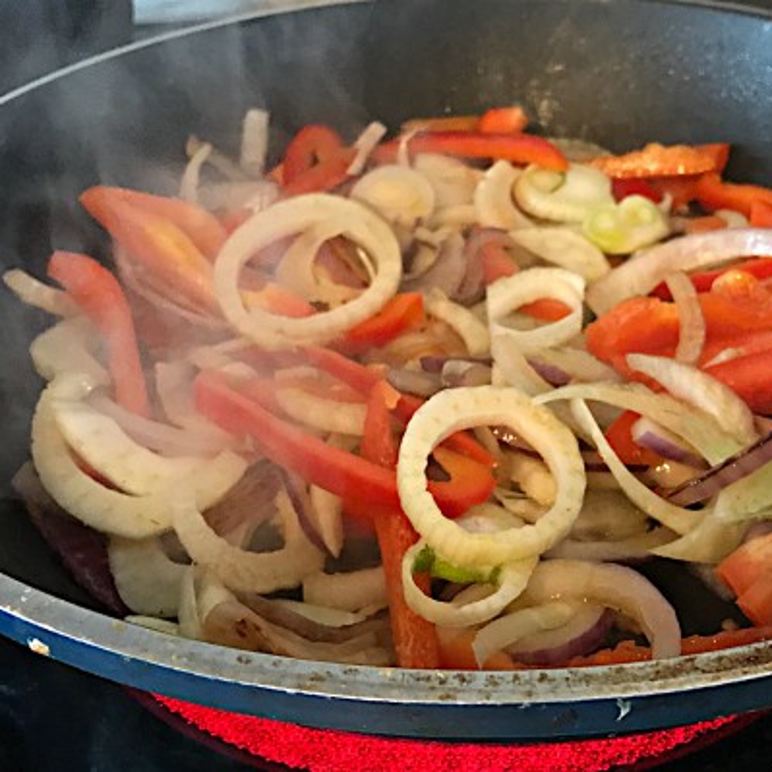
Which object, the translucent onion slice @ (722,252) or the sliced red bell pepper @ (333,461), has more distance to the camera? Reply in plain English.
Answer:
The translucent onion slice is further.
